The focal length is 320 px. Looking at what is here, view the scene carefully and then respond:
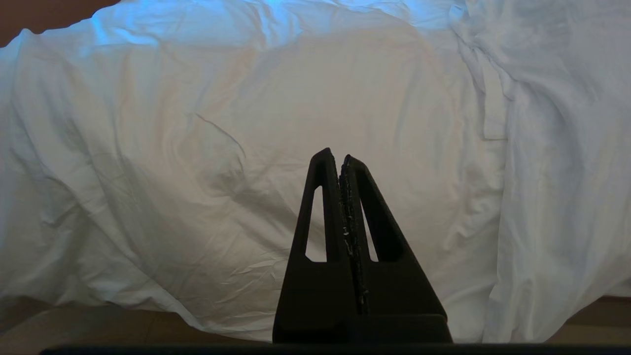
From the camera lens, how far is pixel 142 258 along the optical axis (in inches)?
17.89

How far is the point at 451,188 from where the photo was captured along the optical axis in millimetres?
388

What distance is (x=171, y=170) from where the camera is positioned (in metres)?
0.419

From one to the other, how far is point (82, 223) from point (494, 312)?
565 mm

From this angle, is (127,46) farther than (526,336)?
Yes

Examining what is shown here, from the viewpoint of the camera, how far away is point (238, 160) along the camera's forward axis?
413mm

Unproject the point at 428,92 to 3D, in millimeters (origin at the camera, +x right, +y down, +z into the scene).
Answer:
(156, -122, 446)

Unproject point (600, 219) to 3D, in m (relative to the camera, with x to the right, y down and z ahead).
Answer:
(0.289, 0.041, 0.321)

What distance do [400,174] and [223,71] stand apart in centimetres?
31.4

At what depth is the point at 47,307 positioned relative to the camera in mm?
590

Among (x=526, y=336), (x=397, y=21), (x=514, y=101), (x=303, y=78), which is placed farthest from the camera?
(x=397, y=21)

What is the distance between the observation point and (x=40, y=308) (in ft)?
1.900

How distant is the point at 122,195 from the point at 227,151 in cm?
15.3

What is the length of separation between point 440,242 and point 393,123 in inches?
6.48

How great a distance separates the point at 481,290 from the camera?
39.8cm

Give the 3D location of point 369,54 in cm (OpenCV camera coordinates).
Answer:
(8.5, -20.2, 51.5)

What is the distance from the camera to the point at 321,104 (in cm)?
44.6

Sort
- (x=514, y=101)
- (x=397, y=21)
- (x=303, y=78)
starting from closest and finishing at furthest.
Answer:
(x=514, y=101)
(x=303, y=78)
(x=397, y=21)

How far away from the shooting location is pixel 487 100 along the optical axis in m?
0.419

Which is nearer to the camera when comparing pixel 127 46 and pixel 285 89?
pixel 285 89

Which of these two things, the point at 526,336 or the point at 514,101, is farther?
the point at 514,101

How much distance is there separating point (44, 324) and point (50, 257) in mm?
484
